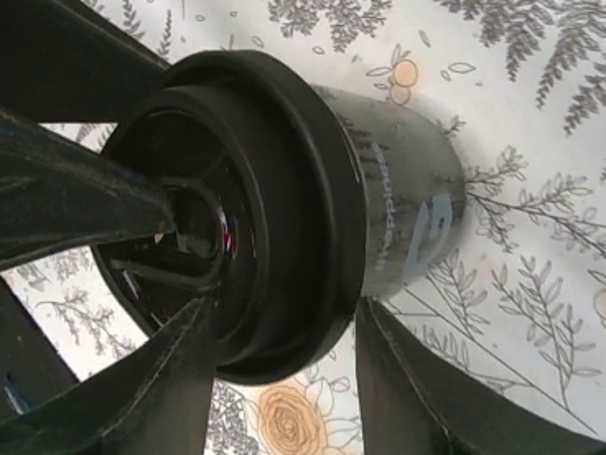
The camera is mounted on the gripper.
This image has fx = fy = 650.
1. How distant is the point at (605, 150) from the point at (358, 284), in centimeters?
roughly 10.1 centimeters
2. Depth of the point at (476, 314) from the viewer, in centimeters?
roughly 23.3 centimeters
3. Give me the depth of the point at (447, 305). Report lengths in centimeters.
roughly 24.0 centimeters
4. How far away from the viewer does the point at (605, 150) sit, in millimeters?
roughly 200 millimeters
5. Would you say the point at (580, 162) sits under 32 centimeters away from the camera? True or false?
true
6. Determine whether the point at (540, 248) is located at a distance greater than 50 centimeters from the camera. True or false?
false
